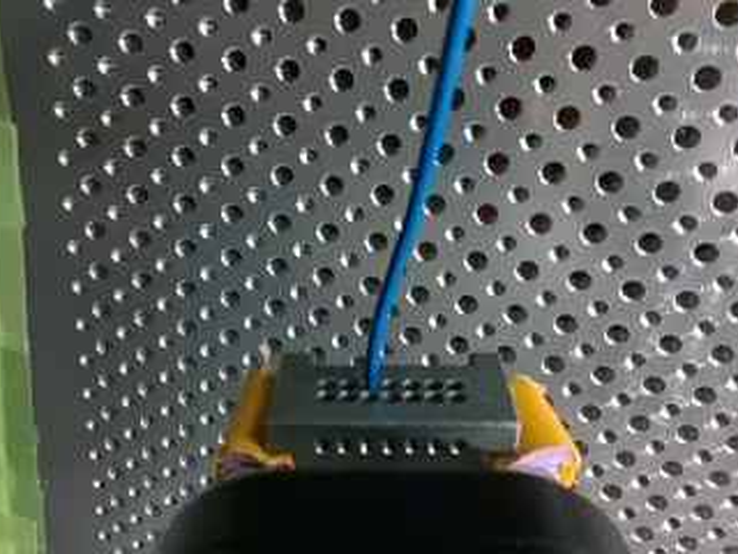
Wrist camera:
<question>I'd like the distance from the camera to pixel column 644, row 93.</question>
<answer>23.3 centimetres.</answer>
<question>nearer the camera? pixel column 70, row 455 or pixel column 167, row 181</question>
<answer>Pixel column 167, row 181.</answer>
<question>depth of pixel column 736, row 257</question>
<answer>25.1 centimetres.</answer>
<question>what depth is pixel column 614, row 169 at</question>
<answer>24.6 centimetres.</answer>
